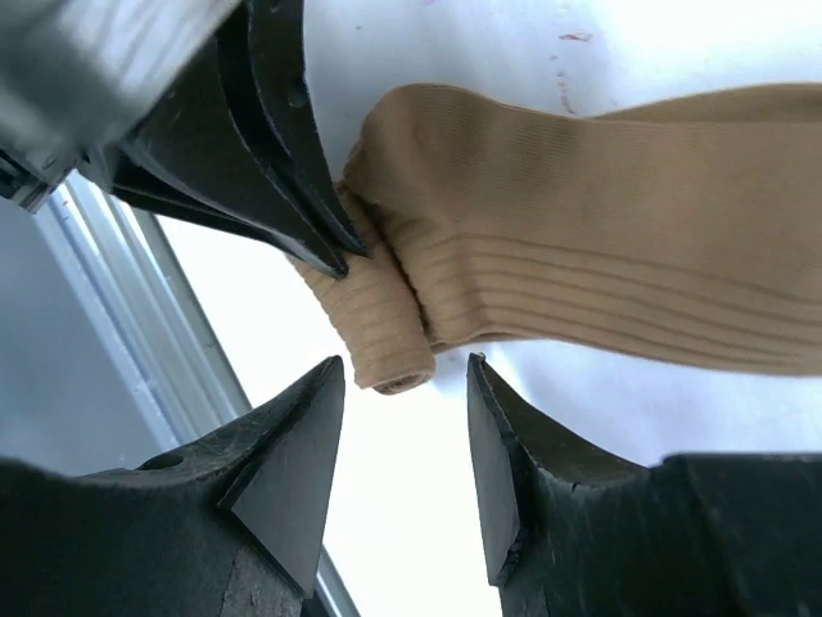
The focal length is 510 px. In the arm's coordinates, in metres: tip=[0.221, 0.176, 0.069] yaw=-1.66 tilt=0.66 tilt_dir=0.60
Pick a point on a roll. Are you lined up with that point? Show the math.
Roll: at (379, 328)
Spot straight below the gripper: (460, 317)
Offset right in the picture: about -0.025 m
Offset up in the picture: about -0.003 m
Picture right, in the arm's axes = (cos(yaw), sin(yaw)) = (cos(-1.66), sin(-1.66)) = (-0.089, -0.996)
Picture up, in the arm's axes = (-sin(yaw), cos(yaw)) = (0.996, -0.089)
Move = offset right * picture right + offset up * picture up = -0.025 * (-0.089, -0.996) + (-0.003) * (0.996, -0.089) = (-0.001, 0.025) m
Goal = tip + move = (0.221, 0.176) + (-0.001, 0.025) = (0.220, 0.201) m
Distance to move = sqrt((-0.001)^2 + 0.025^2) = 0.025 m
Lined up (within 0.02 m)? 0.025 >= 0.02, so no
